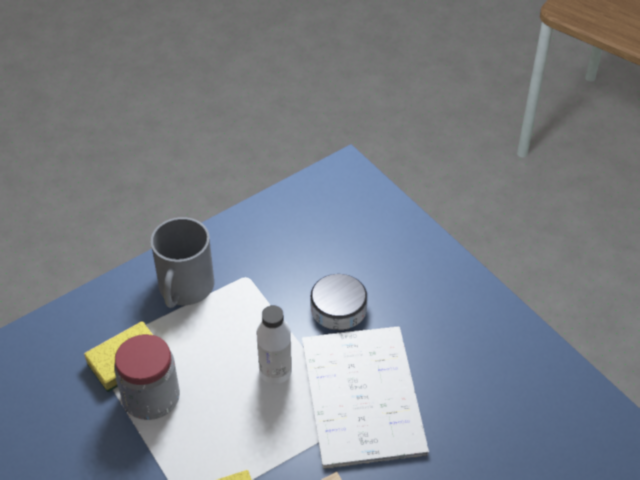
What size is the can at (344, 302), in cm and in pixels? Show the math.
Real size ~ 8.2 cm
Edges: (310, 302), (366, 302)
Apparent size = 366 - 310 = 56 px
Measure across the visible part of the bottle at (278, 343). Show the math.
Real size ~ 4.5 cm
Edges: (257, 345), (290, 343)
Apparent size = sqrt((290 - 257)**2 + (345 - 343)**2) = 33 px
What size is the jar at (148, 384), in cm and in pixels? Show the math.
Real size ~ 12.0 cm
Edges: (136, 335), (157, 418)
Apparent size = sqrt((157 - 136)**2 + (418 - 335)**2) = 86 px
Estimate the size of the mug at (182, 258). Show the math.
Real size ~ 13.2 cm
Edges: (176, 218), (190, 304)
Apparent size = sqrt((190 - 176)**2 + (304 - 218)**2) = 87 px
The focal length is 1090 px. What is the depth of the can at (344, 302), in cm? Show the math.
Distance = focal length * real size / apparent size = 1090 * 8.2 / 56 = 159.6 cm
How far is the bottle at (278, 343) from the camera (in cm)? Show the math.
Distance = focal length * real size / apparent size = 1090 * 4.5 / 33 = 148.6 cm
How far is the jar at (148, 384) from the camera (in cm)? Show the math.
Distance = focal length * real size / apparent size = 1090 * 12.0 / 86 = 152.1 cm
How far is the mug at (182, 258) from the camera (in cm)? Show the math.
Distance = focal length * real size / apparent size = 1090 * 13.2 / 87 = 165.4 cm
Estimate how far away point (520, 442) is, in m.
1.487
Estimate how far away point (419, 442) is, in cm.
147.6
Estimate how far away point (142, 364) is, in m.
1.449
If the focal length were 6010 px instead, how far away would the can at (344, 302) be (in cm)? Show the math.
Distance = focal length * real size / apparent size = 6010 * 8.2 / 56 = 880.0 cm
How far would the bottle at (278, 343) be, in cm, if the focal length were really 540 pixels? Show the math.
Distance = focal length * real size / apparent size = 540 * 4.5 / 33 = 73.6 cm
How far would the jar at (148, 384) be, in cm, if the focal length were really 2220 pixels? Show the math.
Distance = focal length * real size / apparent size = 2220 * 12.0 / 86 = 309.8 cm
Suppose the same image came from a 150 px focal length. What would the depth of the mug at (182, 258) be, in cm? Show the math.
Distance = focal length * real size / apparent size = 150 * 13.2 / 87 = 22.8 cm
